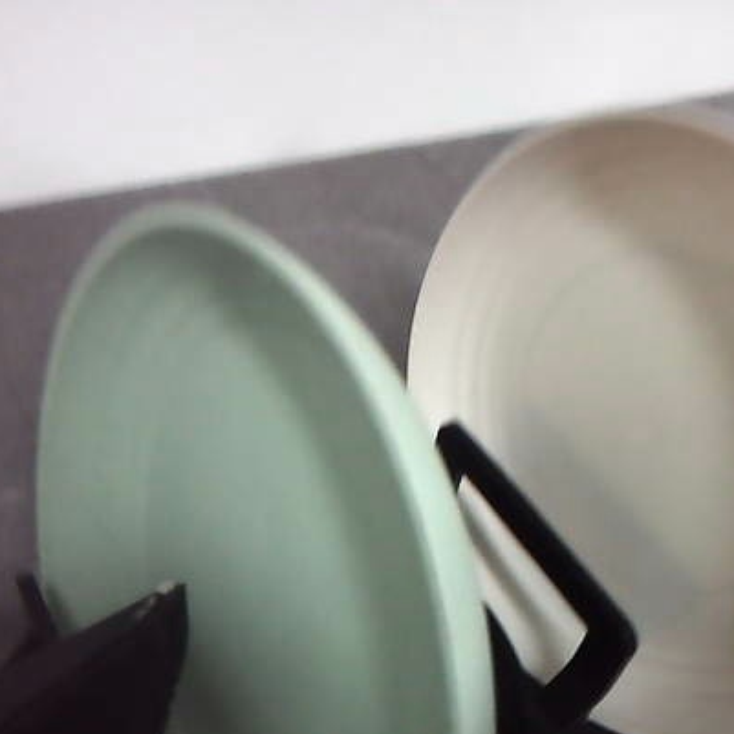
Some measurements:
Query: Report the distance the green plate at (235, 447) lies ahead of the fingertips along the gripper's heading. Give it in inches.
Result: 4 inches
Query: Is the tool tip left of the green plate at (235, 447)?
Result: no
